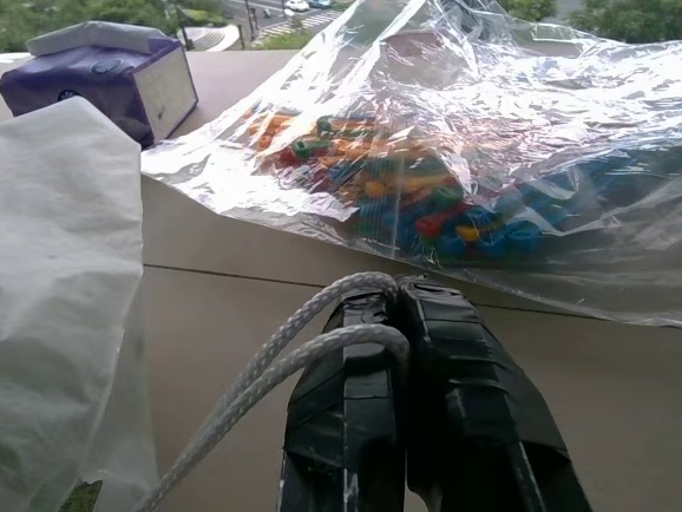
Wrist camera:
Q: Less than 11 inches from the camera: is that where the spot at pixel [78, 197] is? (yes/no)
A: Yes.
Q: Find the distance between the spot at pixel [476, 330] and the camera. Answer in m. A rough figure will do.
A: 0.07
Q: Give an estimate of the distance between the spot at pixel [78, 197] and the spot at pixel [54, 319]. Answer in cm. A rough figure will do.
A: 6
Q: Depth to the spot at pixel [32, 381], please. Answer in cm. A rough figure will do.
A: 11
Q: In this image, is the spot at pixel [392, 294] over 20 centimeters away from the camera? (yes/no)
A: No.
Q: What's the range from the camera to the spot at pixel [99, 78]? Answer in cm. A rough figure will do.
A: 33
